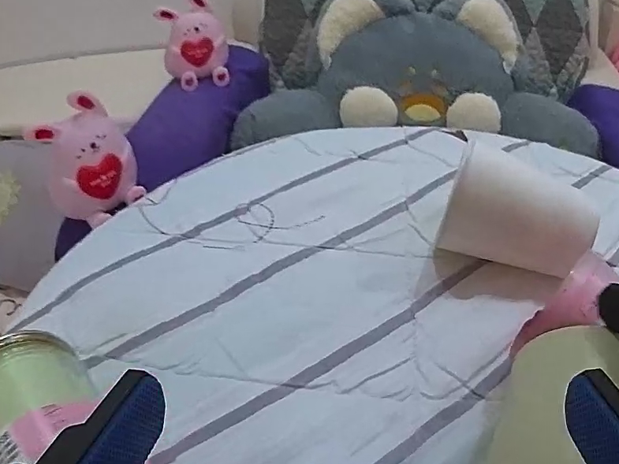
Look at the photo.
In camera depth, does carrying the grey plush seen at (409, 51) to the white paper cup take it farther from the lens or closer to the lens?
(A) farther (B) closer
(B) closer
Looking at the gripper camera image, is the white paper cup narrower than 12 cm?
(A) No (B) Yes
(B) Yes
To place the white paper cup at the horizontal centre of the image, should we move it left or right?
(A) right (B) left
(B) left
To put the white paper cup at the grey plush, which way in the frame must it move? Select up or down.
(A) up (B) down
(A) up
